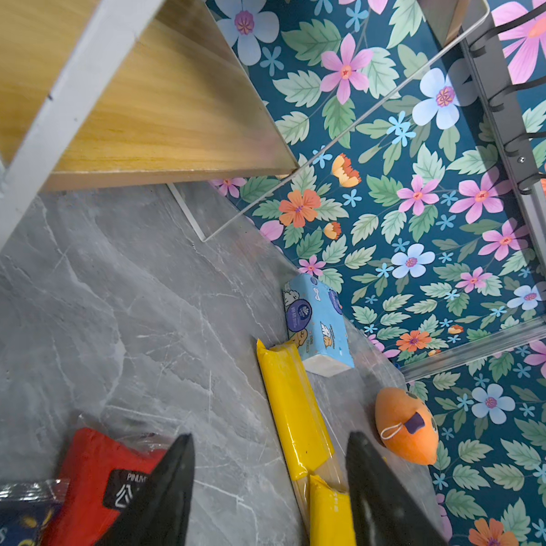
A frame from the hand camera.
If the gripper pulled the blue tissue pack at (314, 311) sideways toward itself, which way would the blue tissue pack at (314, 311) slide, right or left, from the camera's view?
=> Left.
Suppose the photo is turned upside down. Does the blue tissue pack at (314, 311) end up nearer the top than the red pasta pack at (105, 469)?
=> No.
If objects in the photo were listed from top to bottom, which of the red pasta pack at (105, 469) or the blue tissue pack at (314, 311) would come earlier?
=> The blue tissue pack.
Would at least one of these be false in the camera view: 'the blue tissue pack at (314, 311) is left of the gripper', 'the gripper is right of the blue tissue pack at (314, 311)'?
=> Yes.
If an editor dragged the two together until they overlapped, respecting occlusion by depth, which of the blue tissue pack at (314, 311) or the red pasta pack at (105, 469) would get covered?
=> The blue tissue pack.
